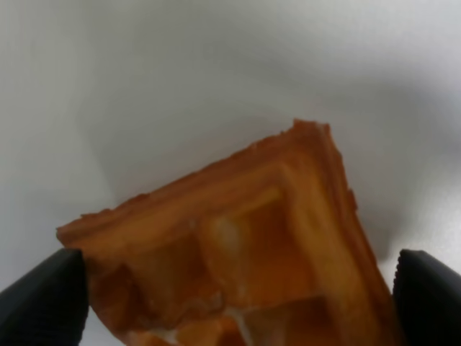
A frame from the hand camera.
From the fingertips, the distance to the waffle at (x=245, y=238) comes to 1 inch.
